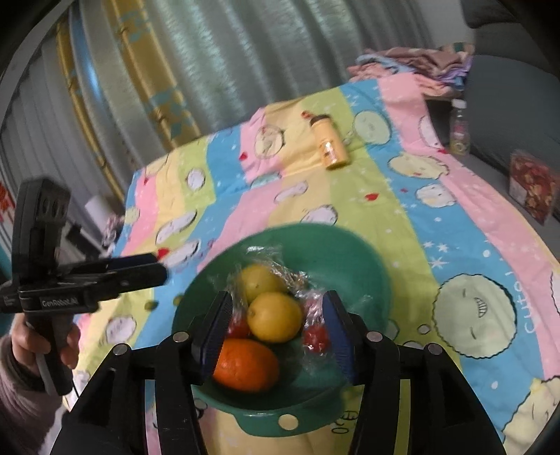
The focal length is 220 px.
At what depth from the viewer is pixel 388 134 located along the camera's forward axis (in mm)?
502

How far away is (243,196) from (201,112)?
0.69 meters

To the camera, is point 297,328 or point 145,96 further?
point 145,96

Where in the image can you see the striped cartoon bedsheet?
(473, 224)

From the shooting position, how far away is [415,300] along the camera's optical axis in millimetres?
196

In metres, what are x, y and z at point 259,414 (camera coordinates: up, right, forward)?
(-0.107, -0.011, 0.099)

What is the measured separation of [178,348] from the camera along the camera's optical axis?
0.213 feet

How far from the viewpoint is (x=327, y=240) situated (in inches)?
8.91

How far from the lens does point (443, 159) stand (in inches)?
15.90

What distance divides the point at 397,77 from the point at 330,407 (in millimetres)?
703

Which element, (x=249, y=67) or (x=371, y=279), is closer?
(x=371, y=279)

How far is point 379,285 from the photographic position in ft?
0.50

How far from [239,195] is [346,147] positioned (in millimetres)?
324

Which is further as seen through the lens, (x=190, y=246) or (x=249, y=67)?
(x=249, y=67)

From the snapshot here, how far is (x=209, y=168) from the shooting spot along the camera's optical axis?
2.107ft

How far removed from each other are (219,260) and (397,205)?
29.5 cm

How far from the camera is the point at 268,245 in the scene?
26.2 centimetres

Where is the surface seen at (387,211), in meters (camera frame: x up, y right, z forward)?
(0.046, 0.180, 0.322)
